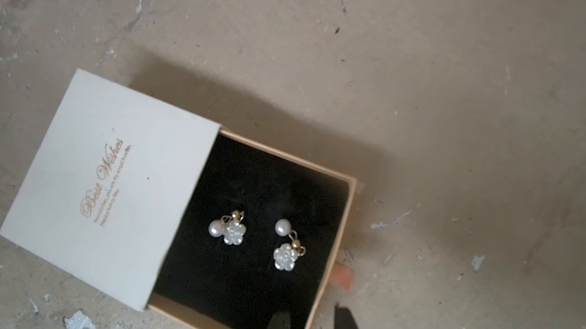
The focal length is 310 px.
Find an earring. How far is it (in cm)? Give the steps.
Pixel: (226, 226)
Edges: (208, 232), (245, 226)
Apparent size = √((245 − 208)² + (232 − 226)²) = 37 px
Real size ≈ 1.8 cm
Depth = focal length × real size / apparent size = 310 × 1.8 / 37 = 15.1 cm
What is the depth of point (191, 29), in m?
0.21
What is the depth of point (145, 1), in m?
0.22
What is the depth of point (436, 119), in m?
0.18
